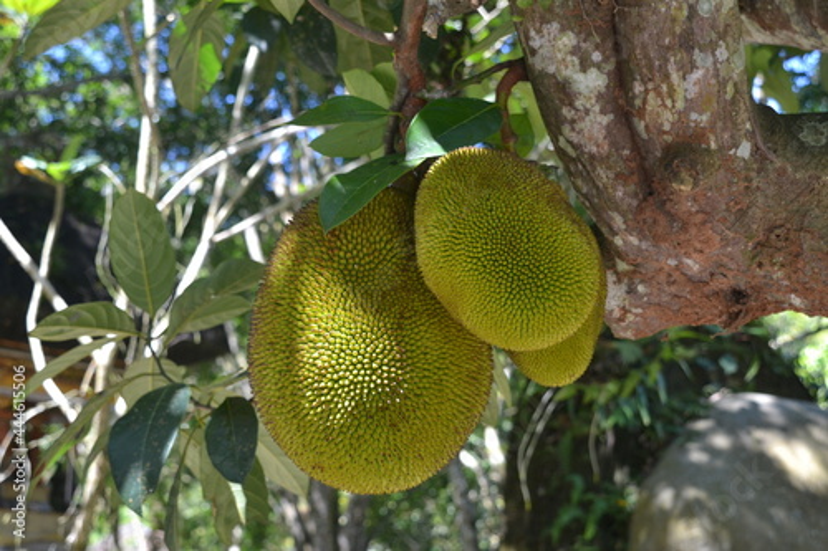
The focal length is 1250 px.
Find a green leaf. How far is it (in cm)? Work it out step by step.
Pixel: (146, 442)
Opposite edges: (121, 497), (171, 384)
Span in the image = sqrt((171 - 121)^2 + (497 - 384)^2) = 124 px
Physical span: about 13.0 cm
Distance = focal length * physical span / span in the image = 1250 * 13.0 / 124 = 131.0 cm
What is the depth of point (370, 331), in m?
1.22
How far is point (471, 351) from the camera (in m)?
1.25
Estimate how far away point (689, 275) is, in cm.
133.8
